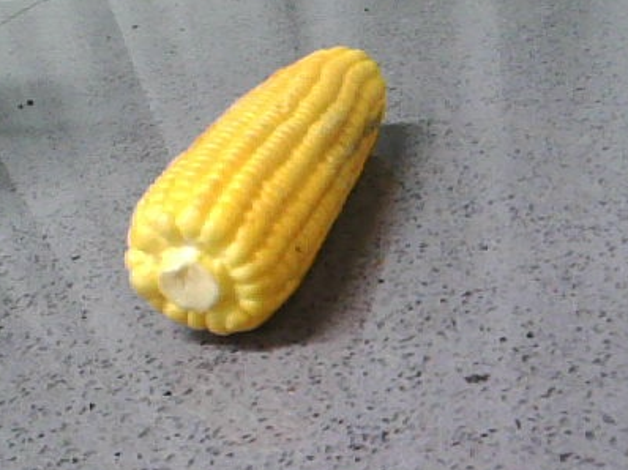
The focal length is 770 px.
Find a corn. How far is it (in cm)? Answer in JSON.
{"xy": [229, 229], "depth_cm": 20.3}
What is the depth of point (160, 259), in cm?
21.2
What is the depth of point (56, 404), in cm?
21.8
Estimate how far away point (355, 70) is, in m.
0.294
